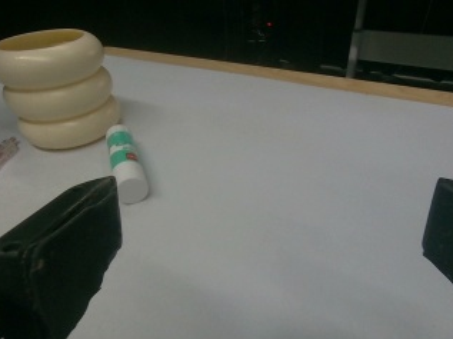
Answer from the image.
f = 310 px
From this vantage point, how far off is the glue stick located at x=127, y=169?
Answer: 9.8 inches.
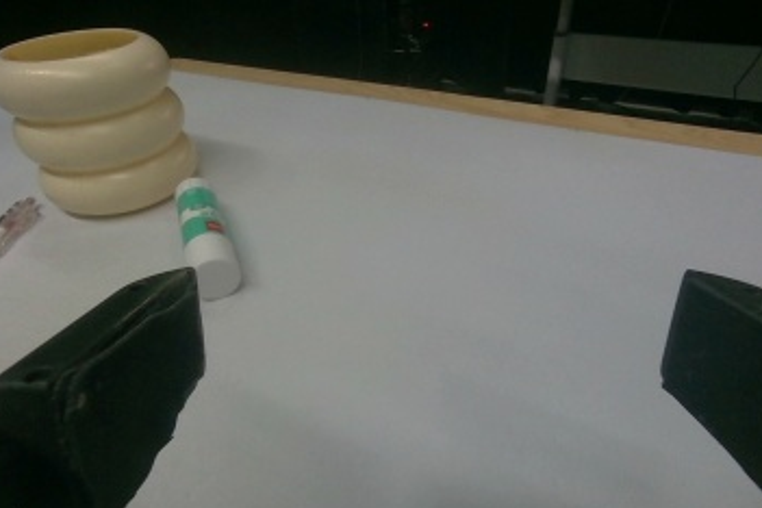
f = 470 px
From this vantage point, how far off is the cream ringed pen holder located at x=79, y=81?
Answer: 10.2 inches.
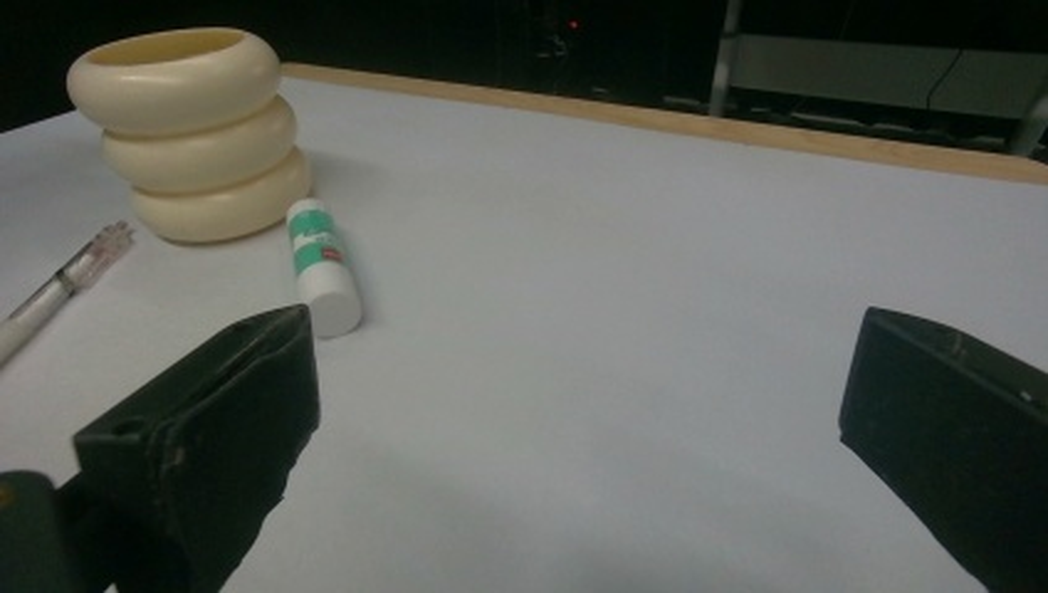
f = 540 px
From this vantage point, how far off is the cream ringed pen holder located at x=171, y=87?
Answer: 10.1 inches.
